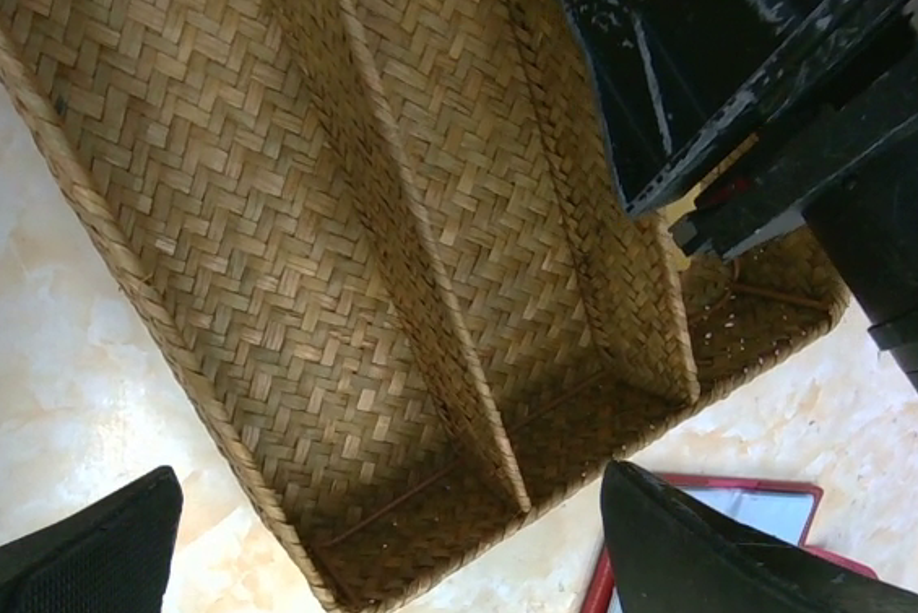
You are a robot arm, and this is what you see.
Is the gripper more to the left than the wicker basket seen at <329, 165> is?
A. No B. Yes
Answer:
A
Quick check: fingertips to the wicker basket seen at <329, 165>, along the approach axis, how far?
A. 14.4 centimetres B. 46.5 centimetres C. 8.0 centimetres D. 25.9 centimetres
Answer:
A
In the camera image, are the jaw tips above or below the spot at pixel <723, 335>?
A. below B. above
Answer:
A
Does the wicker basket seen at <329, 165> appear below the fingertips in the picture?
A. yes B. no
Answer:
B
